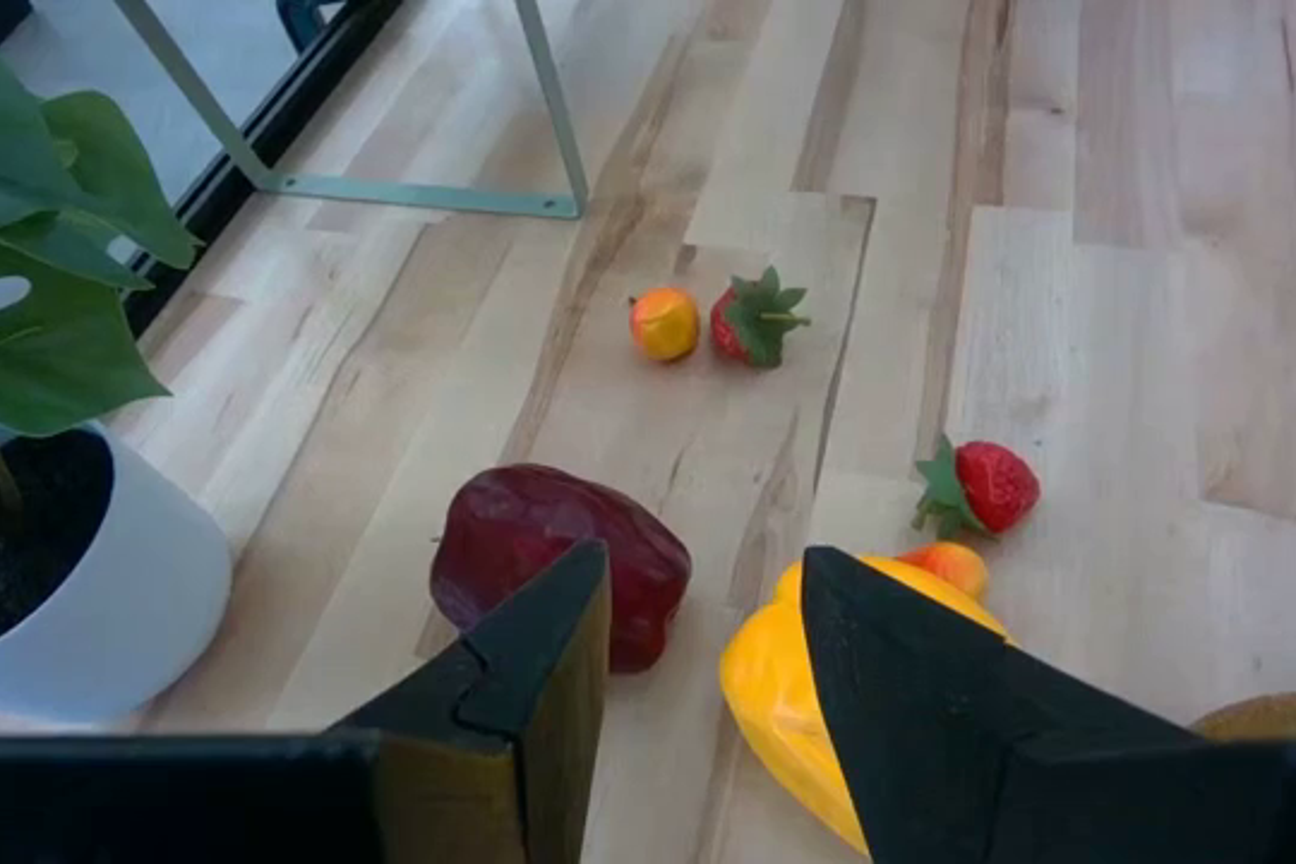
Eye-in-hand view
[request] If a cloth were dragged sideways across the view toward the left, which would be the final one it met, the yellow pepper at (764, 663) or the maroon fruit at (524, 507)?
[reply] The maroon fruit
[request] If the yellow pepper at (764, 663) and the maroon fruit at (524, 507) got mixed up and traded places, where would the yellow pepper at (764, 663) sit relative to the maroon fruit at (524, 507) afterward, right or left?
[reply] Left
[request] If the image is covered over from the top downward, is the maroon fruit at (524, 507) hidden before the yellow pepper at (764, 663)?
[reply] Yes
